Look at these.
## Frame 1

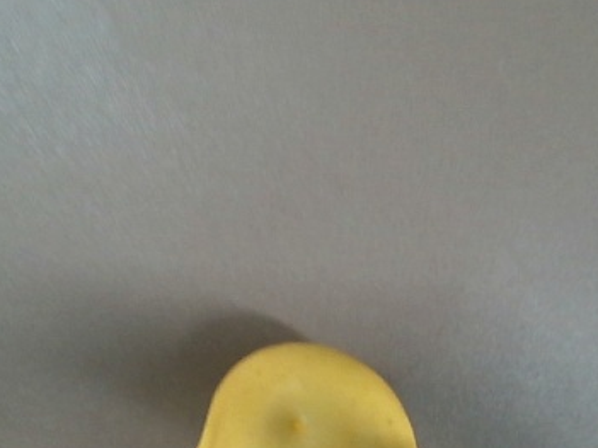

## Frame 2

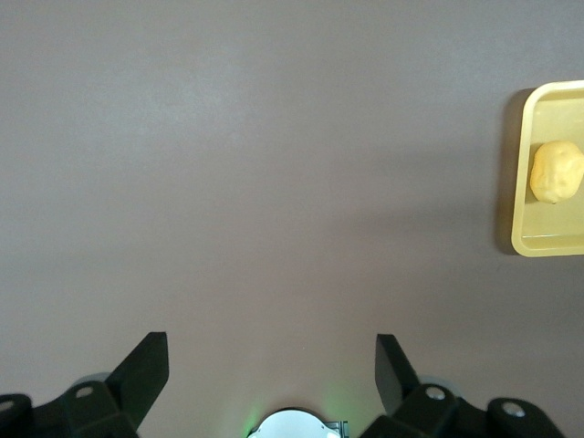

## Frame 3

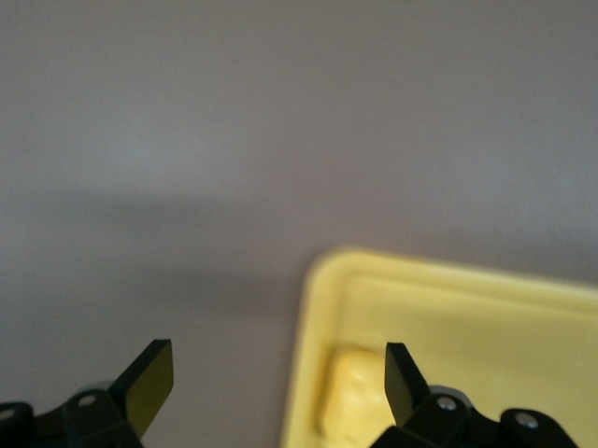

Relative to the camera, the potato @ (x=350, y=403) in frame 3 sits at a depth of 0.281 metres.
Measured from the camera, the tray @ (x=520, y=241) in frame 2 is 0.560 metres away.
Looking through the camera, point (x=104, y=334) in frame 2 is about 0.669 metres away.
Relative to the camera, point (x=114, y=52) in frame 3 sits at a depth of 0.342 metres.
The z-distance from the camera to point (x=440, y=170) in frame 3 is 0.301 metres.
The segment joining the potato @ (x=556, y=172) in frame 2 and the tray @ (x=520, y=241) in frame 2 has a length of 0.117 metres.
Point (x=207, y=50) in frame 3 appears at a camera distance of 0.327 metres.
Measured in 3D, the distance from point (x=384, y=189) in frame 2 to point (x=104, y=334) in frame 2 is 0.581 metres.
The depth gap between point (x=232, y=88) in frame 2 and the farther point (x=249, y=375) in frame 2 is 0.134 metres.
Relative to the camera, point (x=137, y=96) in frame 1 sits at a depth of 0.179 metres.
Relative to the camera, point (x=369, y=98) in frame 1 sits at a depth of 0.184 metres.
